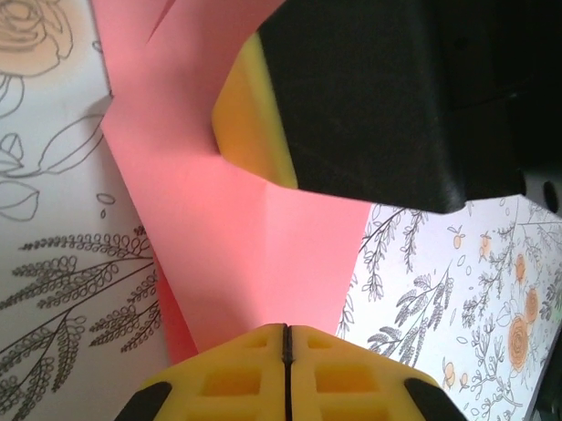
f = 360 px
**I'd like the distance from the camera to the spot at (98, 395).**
8.9 cm.

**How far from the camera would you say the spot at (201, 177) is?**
10.4 cm.

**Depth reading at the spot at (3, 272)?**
7.8 cm.

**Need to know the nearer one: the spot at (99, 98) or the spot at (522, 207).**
The spot at (99, 98).

